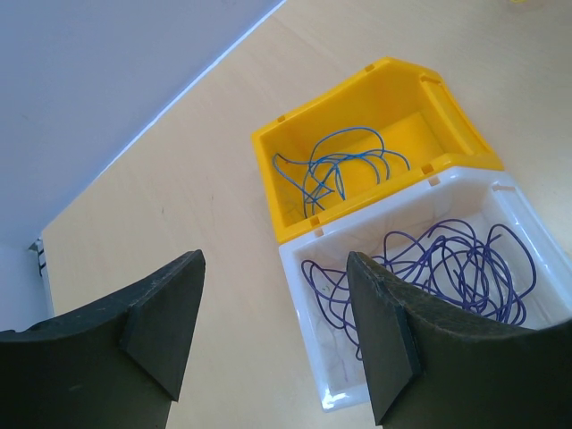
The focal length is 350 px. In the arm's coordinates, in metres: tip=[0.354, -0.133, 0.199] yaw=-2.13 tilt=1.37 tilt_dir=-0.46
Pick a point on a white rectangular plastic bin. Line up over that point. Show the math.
White rectangular plastic bin: at (485, 198)
Spot straight below the gripper: (376, 323)
Offset right in the picture ~ 0.101 m
Offset up in the picture ~ 0.078 m
Picture right, in the arm's axes = (cos(yaw), sin(yaw)) = (cos(-2.13), sin(-2.13)) = (-0.531, -0.848)
Picture up, in the arm's axes = (-sin(yaw), cos(yaw)) = (0.848, -0.531)
Move = offset right * picture right + offset up * picture up = 0.101 * (-0.531, -0.848) + 0.078 * (0.848, -0.531) = (0.013, -0.127) m
Goal = tip + move = (0.354, -0.133) + (0.013, -0.127) = (0.367, -0.260) m
Distance to move = sqrt(0.013**2 + (-0.127)**2) = 0.128 m
Lined up already (within 0.02 m)? 0.128 >= 0.02, so no
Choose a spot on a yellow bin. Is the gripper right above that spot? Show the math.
Yellow bin: at (399, 98)
Spot straight below the gripper: (376, 323)
Offset right in the picture ~ 0.054 m
Offset up in the picture ~ 0.196 m
Picture right, in the arm's axes = (cos(yaw), sin(yaw)) = (cos(-2.13), sin(-2.13)) = (-0.531, -0.848)
Picture up, in the arm's axes = (-sin(yaw), cos(yaw)) = (0.848, -0.531)
Move = offset right * picture right + offset up * picture up = 0.054 * (-0.531, -0.848) + 0.196 * (0.848, -0.531) = (0.138, -0.150) m
Goal = tip + move = (0.354, -0.133) + (0.138, -0.150) = (0.492, -0.283) m
Distance to move = sqrt(0.138**2 + (-0.150)**2) = 0.204 m
Lined up (within 0.02 m)? 0.204 >= 0.02, so no
